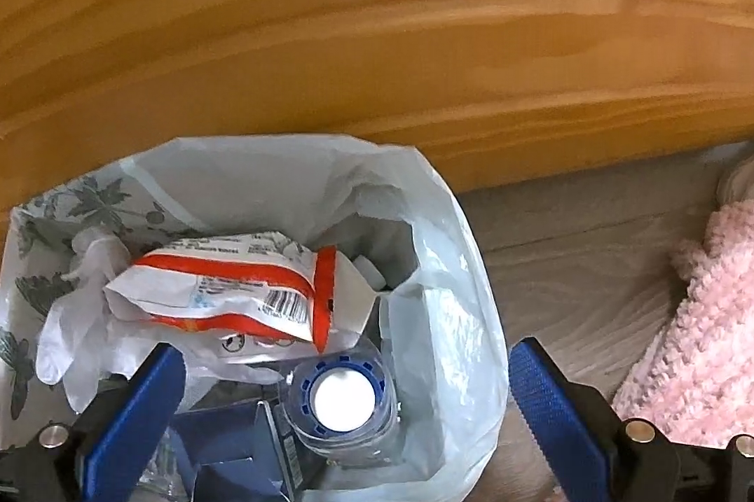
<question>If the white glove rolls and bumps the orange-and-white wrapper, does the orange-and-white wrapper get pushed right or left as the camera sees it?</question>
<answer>right</answer>
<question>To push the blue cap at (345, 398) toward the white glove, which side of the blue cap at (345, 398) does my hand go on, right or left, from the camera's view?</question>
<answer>right</answer>
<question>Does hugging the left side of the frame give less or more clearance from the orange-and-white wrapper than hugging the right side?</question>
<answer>less</answer>
